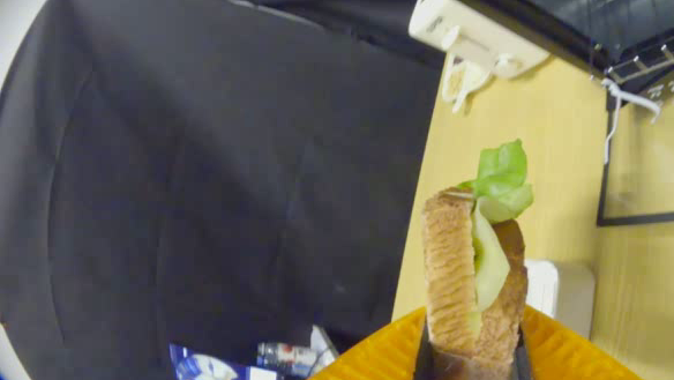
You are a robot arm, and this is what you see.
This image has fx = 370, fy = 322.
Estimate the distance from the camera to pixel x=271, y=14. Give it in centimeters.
81.7 cm

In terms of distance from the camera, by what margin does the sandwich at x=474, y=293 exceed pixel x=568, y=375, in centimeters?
2.9 cm

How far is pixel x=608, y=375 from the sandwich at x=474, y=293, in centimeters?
4.9 cm

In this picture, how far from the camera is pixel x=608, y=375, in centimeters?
6.6 cm

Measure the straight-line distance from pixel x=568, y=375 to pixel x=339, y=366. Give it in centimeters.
6.4 cm

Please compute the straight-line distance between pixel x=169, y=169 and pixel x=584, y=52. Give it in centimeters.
89.3 cm

